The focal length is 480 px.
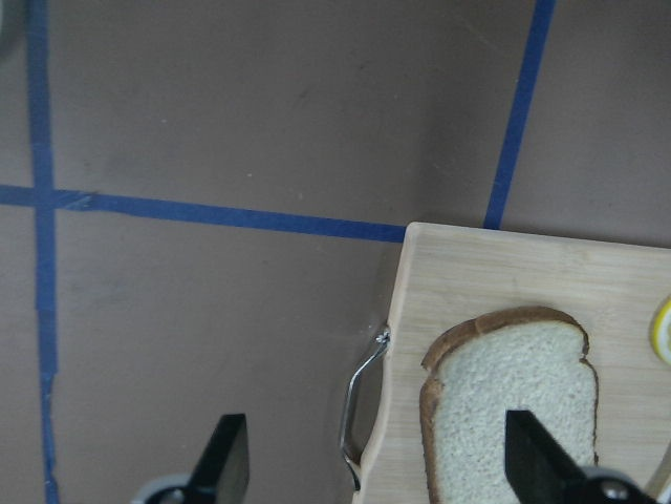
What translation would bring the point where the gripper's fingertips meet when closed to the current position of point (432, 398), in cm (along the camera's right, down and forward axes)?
(4.1, 2.5, 11.6)

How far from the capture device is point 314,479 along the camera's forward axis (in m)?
0.317

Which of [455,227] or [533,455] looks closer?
[533,455]

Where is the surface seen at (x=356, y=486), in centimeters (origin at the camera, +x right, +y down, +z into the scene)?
(1.0, 15.2, 30.9)

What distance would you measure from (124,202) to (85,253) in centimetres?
3.6

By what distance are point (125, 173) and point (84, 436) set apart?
0.163m

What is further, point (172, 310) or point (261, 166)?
point (172, 310)

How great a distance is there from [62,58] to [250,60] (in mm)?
86

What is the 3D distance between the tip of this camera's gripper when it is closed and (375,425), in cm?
15.1

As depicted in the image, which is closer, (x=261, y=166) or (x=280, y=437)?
(x=261, y=166)

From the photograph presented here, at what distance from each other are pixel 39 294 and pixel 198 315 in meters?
0.084

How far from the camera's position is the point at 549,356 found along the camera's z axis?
0.276m

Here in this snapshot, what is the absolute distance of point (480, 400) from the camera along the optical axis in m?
0.282

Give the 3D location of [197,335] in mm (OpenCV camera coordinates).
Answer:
(-82, 49, 275)

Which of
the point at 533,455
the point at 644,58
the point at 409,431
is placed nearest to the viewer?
the point at 533,455

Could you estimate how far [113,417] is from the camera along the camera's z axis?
28.6cm

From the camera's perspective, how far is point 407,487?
0.312 m

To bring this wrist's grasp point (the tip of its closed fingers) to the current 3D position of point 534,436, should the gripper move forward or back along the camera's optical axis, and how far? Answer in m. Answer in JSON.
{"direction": "back", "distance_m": 0.030}

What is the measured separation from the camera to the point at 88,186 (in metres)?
0.243

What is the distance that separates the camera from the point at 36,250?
0.822 ft

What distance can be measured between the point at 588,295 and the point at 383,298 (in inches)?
4.67

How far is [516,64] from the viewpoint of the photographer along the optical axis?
0.246 metres

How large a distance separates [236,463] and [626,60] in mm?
264

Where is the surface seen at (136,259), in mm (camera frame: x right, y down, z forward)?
(-109, 6, 258)

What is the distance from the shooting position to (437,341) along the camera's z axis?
0.276 m

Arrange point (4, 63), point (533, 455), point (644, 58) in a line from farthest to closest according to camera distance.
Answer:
point (644, 58), point (4, 63), point (533, 455)

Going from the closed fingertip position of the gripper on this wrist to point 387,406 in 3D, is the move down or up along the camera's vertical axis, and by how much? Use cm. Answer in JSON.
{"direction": "down", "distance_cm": 3.4}
